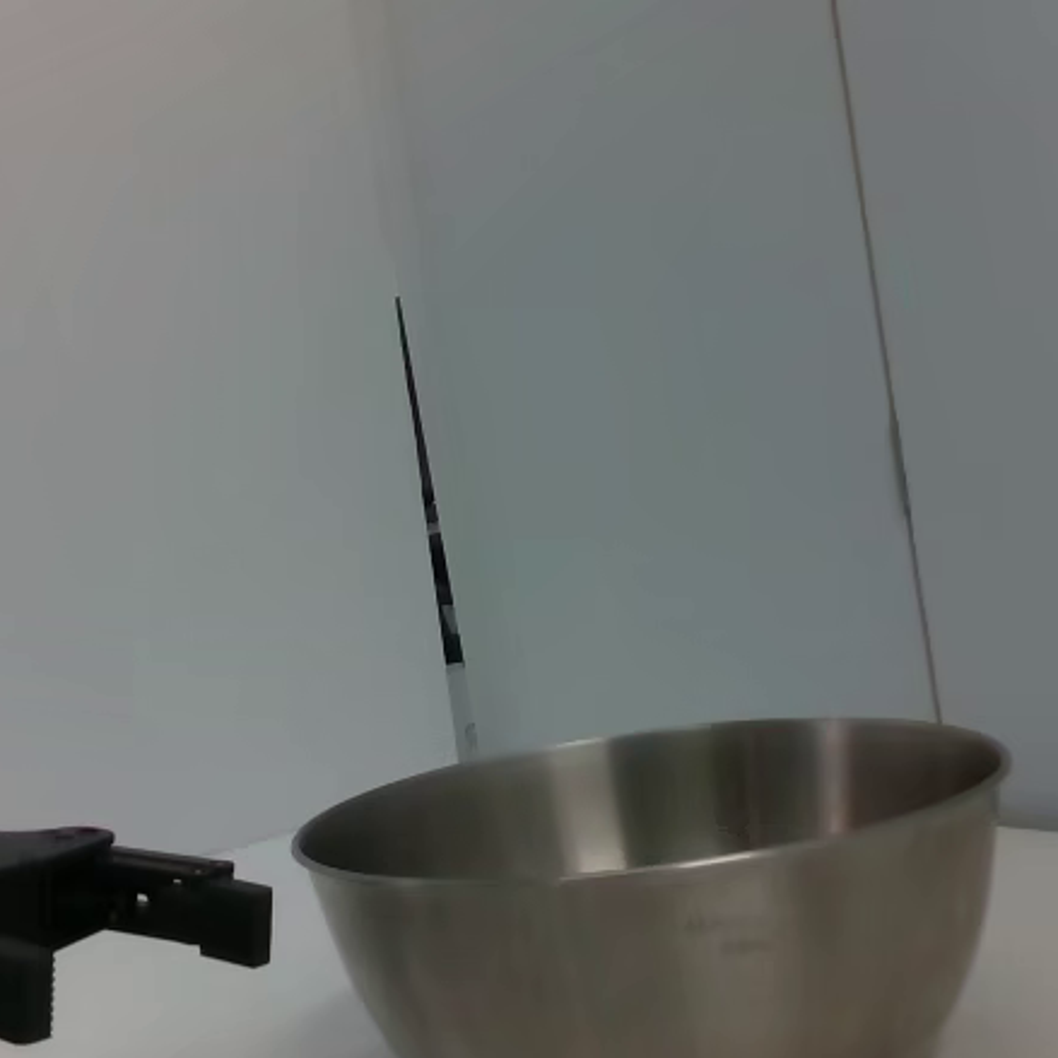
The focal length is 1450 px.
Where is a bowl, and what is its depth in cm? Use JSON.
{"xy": [700, 933], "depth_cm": 36.7}
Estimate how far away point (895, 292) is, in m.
0.72
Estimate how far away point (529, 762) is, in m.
0.57
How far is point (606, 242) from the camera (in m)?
0.88
